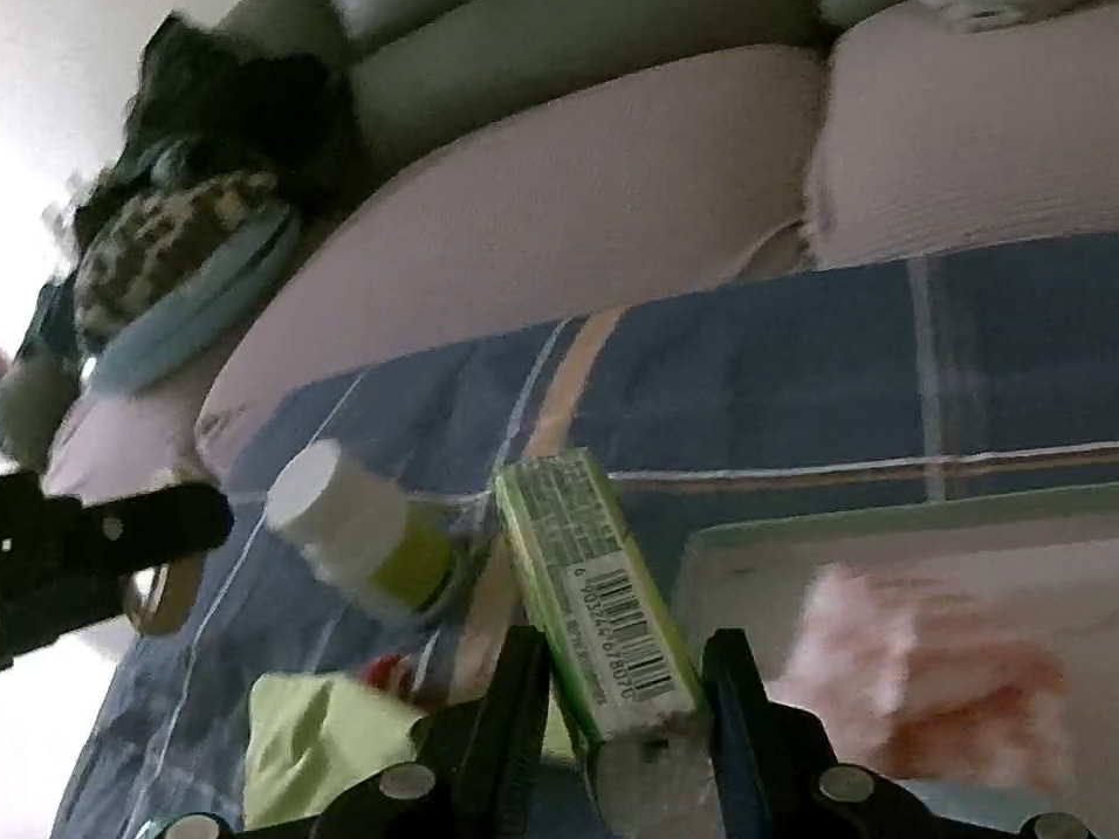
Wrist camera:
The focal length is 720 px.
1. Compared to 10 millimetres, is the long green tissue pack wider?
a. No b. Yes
b. Yes
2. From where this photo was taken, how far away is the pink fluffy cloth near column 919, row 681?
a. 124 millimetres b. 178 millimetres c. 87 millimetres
b. 178 millimetres
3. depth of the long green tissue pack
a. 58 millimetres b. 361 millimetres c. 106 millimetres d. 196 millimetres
c. 106 millimetres
